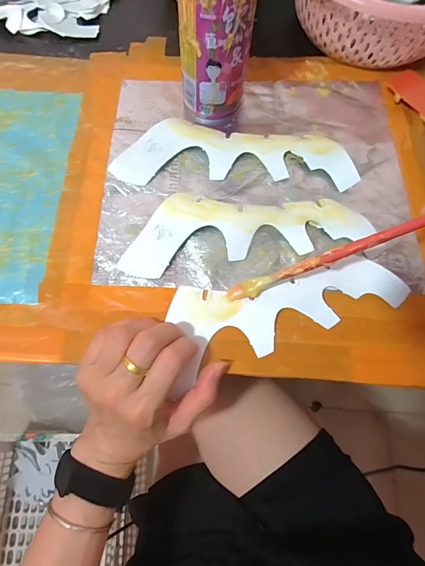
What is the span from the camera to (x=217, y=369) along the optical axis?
25.6 cm

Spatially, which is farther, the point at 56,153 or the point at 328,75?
the point at 328,75

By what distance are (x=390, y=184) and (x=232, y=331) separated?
216 mm

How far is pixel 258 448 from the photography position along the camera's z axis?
1.156ft

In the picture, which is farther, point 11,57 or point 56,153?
point 11,57

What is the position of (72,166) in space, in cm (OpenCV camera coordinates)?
(-13.7, -11.4, 32.1)

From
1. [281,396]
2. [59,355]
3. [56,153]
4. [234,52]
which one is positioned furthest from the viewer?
[281,396]

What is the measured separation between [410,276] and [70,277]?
29.7 centimetres

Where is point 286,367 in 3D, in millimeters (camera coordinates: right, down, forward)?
(59, 68, 275)

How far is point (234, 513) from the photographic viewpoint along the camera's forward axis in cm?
35.3

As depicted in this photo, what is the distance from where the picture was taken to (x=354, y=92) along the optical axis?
15.12 inches

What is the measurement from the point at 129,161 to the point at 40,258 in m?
0.124

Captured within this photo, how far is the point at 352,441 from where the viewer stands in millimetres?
921

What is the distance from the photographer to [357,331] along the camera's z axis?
28.9 centimetres

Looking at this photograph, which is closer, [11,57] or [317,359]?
[317,359]

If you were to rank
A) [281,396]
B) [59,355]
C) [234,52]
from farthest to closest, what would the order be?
[281,396]
[234,52]
[59,355]

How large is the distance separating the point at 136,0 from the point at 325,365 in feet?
1.578

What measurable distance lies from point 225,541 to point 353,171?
388mm

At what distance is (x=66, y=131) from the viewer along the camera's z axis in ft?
1.112

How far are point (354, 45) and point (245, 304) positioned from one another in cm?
30.3

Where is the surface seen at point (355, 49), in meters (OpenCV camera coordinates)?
(0.151, -0.247, 0.368)

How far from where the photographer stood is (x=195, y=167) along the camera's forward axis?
33.3 cm

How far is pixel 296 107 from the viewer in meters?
0.365
